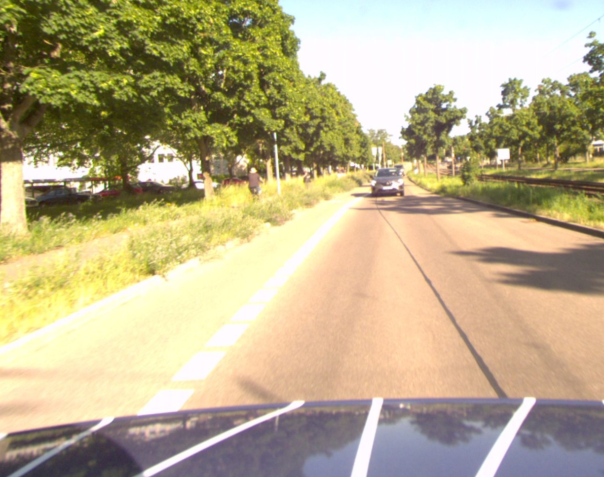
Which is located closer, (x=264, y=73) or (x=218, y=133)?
(x=218, y=133)

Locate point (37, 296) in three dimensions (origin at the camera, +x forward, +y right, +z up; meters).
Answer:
(6.22, -3.09, -0.63)

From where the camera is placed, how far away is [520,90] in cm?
4603

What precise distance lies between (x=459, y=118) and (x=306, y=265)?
2702 centimetres

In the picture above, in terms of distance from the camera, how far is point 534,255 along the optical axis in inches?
295

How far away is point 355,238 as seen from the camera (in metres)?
11.0

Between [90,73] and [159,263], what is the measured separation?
5342 millimetres

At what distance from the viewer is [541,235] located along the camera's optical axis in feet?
30.9

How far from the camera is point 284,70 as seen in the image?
21786 millimetres

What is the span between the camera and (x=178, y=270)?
7.39 m

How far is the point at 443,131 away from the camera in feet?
105

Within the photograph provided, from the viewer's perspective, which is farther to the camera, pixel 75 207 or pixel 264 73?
pixel 75 207

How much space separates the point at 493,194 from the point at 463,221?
5.08 metres

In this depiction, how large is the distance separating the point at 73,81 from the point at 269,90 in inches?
593

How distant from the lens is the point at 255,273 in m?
8.13

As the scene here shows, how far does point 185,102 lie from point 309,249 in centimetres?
1521

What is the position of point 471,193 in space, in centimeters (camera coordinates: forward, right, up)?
(1921, 776, 198)

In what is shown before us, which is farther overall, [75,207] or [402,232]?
[75,207]

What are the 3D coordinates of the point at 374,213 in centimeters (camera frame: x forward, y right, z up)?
(1652, 281, 94)

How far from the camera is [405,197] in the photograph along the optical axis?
2307 cm

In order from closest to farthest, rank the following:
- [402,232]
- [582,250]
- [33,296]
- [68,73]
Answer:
1. [33,296]
2. [582,250]
3. [68,73]
4. [402,232]

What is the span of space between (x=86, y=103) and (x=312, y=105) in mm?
23316

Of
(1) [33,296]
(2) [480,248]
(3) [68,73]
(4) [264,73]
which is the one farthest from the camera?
(4) [264,73]
